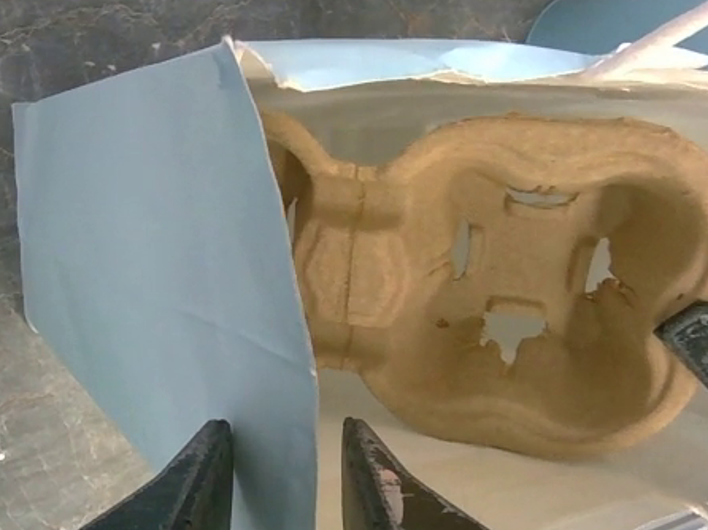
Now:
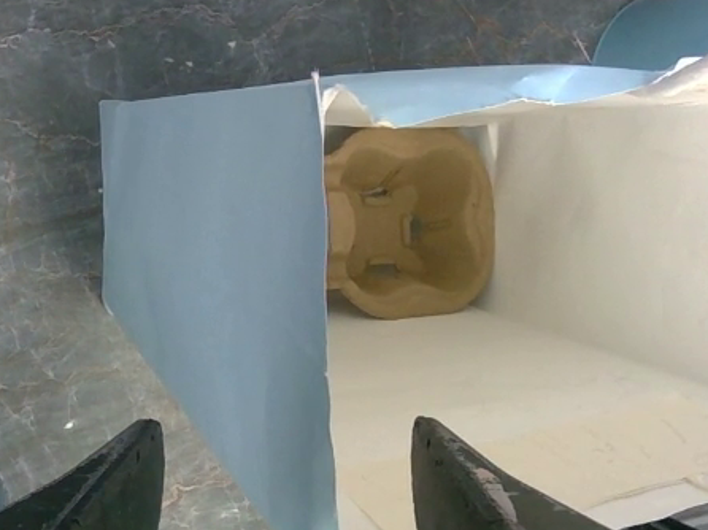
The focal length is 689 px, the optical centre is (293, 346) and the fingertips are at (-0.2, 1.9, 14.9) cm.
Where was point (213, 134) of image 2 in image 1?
[125, 121]
